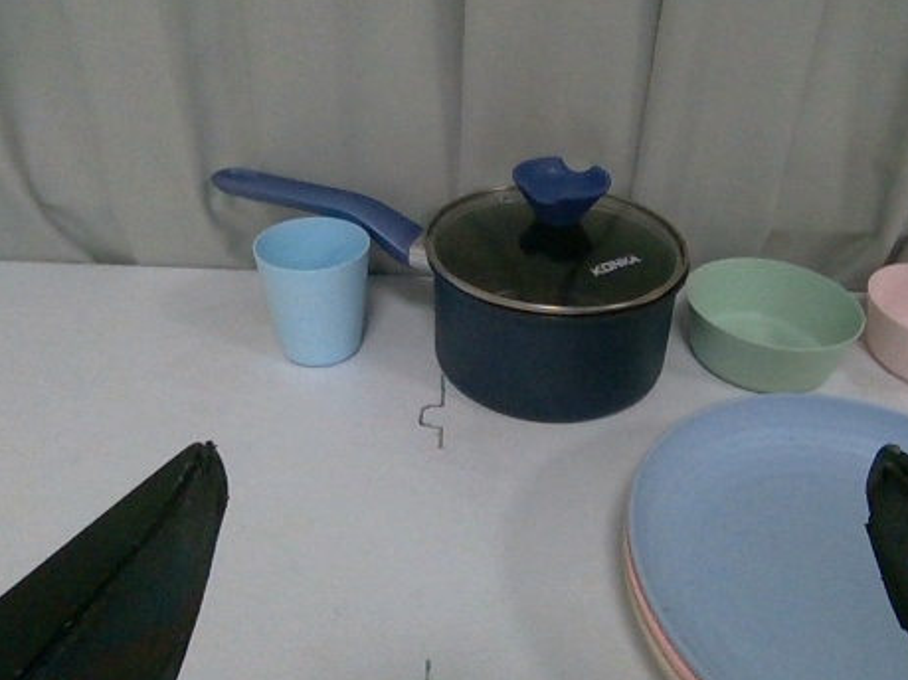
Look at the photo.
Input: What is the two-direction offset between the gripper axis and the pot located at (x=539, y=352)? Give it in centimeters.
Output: The alignment correction needed for the pot located at (x=539, y=352) in gripper coordinates is 4.0 centimeters right and 20.0 centimeters down.
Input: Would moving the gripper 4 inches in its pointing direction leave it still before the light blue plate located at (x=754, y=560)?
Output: Yes.
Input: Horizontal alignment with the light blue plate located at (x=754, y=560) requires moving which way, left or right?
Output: My answer: right.
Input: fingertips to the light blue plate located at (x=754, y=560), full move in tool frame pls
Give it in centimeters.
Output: It's 14.3 centimeters right, 25.1 centimeters down and 19.8 centimeters forward in the gripper's frame.
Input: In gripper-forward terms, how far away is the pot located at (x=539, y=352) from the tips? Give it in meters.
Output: The pot located at (x=539, y=352): 0.309 meters.
